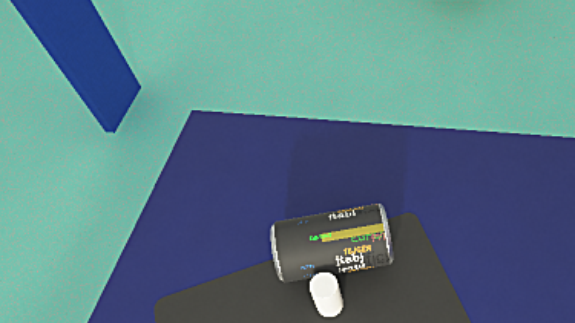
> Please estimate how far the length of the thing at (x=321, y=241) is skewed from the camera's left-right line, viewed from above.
4 degrees
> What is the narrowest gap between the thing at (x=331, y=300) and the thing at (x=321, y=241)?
0.7cm
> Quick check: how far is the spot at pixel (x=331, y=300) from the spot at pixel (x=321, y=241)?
6.0cm
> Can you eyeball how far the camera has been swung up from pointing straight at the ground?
40 degrees
